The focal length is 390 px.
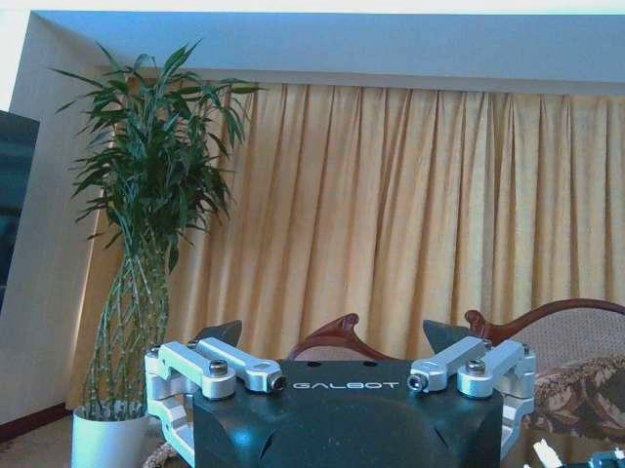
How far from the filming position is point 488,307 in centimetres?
225.2

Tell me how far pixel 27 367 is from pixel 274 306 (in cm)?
145.5

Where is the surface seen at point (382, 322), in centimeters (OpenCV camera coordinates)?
(41.4, 50.8, 234.4)

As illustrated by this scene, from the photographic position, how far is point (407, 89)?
252.3 centimetres

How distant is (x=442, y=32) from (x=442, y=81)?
1.903ft

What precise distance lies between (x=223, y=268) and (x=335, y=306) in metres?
0.756

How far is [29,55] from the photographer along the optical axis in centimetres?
203.1

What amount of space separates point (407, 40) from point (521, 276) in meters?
1.485

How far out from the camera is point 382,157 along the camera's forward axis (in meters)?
2.475

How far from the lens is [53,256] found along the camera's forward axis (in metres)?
2.310

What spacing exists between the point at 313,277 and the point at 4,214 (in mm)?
1604

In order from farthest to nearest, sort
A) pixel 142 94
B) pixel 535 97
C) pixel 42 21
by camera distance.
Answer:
1. pixel 535 97
2. pixel 42 21
3. pixel 142 94

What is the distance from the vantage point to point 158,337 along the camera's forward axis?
183.0 cm

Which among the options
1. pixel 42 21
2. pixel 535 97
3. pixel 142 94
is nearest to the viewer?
pixel 142 94

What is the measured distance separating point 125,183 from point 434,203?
173.7 centimetres

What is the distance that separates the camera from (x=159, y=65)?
7.922ft

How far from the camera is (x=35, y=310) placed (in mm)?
2222

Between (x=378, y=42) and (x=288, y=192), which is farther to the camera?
(x=288, y=192)

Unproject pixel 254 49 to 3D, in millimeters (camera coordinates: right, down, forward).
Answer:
(-338, -1074, 2164)

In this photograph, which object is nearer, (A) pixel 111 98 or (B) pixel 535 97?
(A) pixel 111 98

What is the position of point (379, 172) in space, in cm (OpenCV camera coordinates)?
(41.4, -42.6, 245.1)

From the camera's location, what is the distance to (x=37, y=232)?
2.189m

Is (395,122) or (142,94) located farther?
(395,122)
